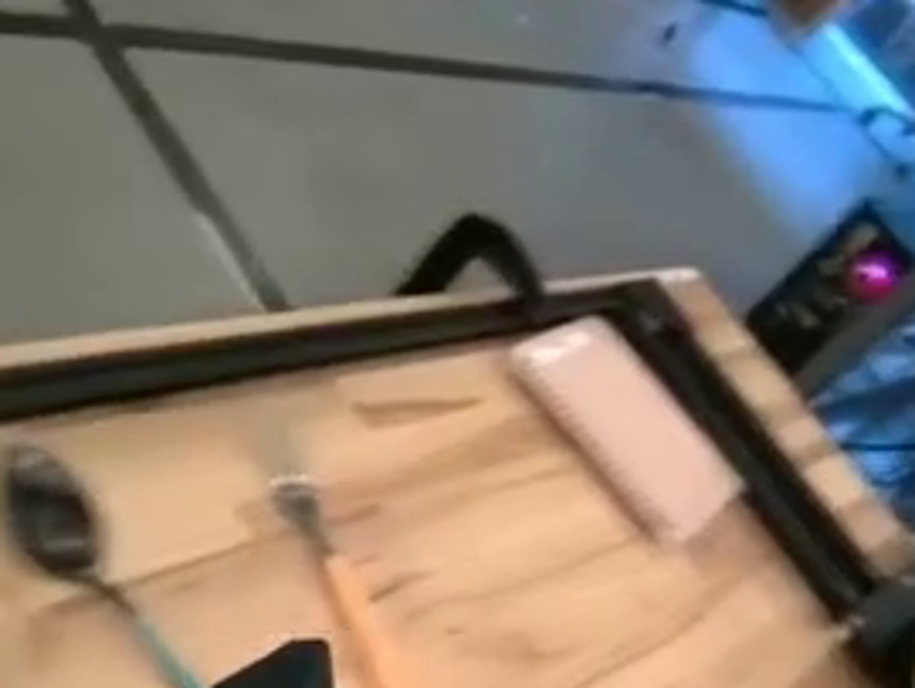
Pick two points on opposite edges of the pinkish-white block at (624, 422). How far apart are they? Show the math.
True size ≈ 18.4 cm
Opposite edges: (549, 334), (710, 522)
Size in the image = sqrt((710 - 549)^2 + (522 - 334)^2) = 248 px
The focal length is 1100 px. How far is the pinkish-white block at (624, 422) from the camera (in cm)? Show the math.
Depth = focal length * true size / size in the image = 1100 * 18.4 / 248 = 81.6 cm
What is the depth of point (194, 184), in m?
2.150
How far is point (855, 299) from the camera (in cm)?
280.5
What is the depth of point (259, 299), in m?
2.073
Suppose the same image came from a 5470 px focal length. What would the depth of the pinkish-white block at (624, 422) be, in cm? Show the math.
Depth = focal length * true size / size in the image = 5470 * 18.4 / 248 = 405.8 cm
